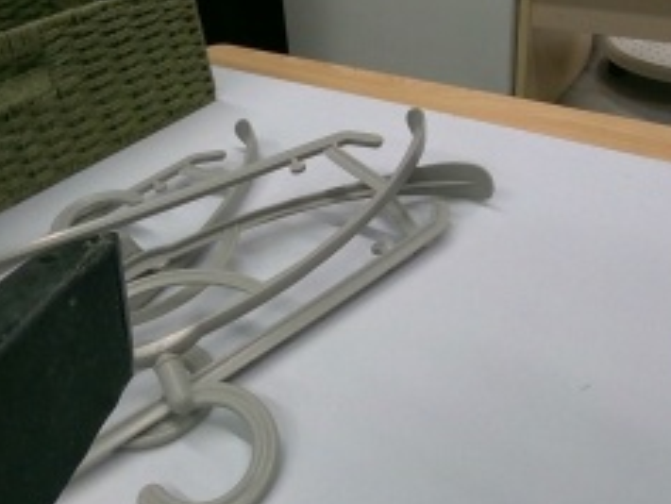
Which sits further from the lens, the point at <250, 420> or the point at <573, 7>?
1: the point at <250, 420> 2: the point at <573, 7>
2
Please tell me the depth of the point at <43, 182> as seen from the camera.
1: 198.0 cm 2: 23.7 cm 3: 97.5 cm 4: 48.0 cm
4
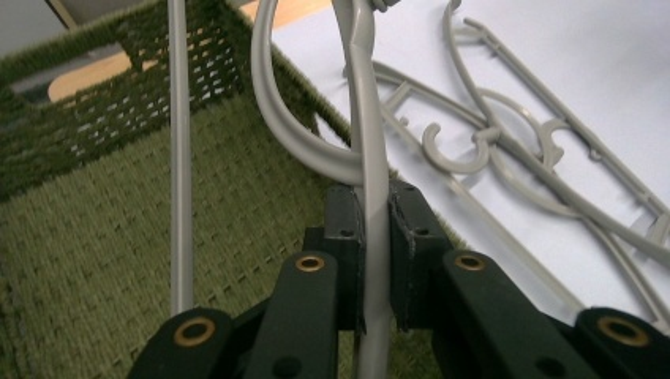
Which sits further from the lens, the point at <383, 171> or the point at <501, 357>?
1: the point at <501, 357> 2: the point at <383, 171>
2
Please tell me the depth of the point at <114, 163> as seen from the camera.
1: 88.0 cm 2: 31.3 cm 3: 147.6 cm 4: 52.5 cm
2
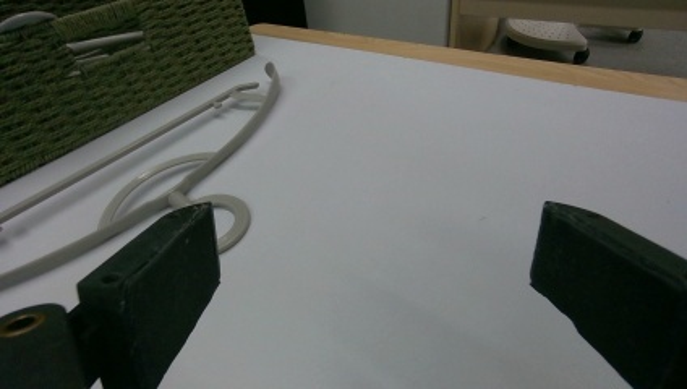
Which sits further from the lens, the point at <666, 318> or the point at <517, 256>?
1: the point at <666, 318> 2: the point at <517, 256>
2
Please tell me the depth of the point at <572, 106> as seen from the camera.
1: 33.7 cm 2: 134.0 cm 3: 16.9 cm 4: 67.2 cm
1
